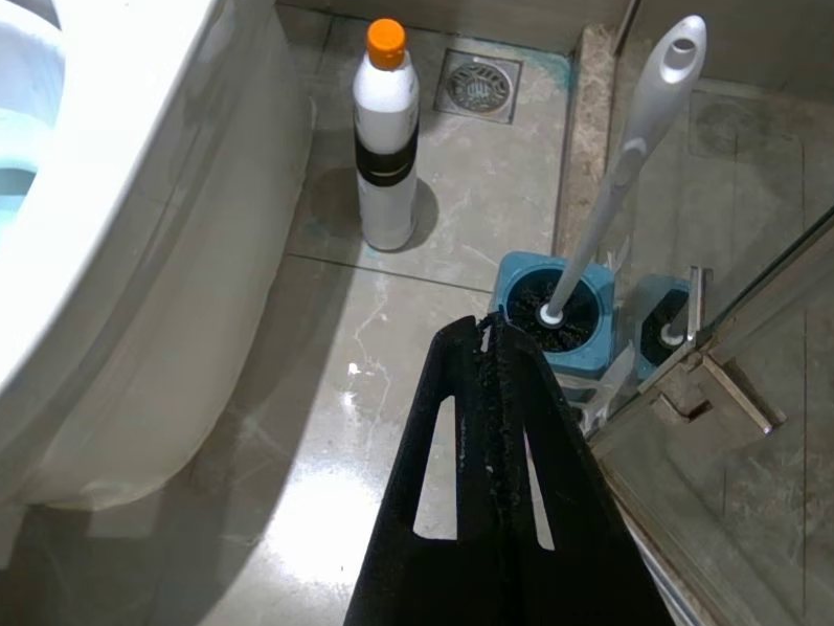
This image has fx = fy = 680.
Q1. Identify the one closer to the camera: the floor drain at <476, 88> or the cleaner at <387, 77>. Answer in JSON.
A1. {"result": "cleaner"}

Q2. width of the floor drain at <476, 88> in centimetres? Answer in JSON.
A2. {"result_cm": 9.9}

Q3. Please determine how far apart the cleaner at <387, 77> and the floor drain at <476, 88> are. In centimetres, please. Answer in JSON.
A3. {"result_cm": 33.4}

